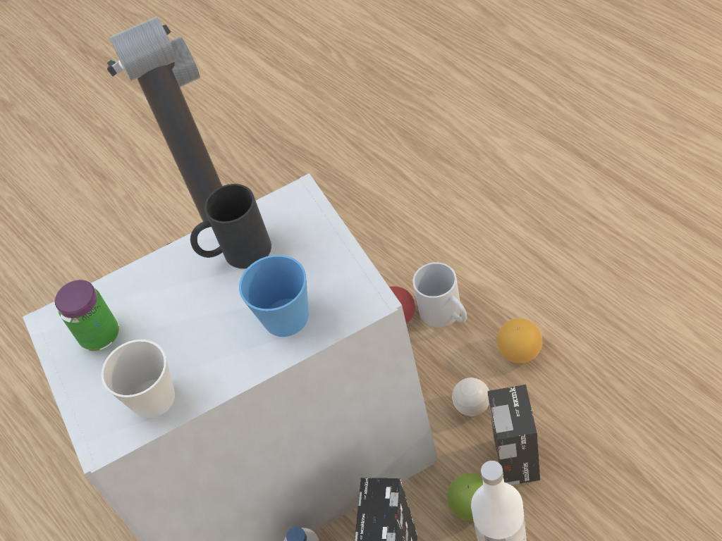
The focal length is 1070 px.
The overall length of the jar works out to 11 cm.
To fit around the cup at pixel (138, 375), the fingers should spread 9 cm.
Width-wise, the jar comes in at 6 cm.
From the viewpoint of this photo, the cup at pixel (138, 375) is 145 cm away.
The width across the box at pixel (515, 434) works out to 7 cm.
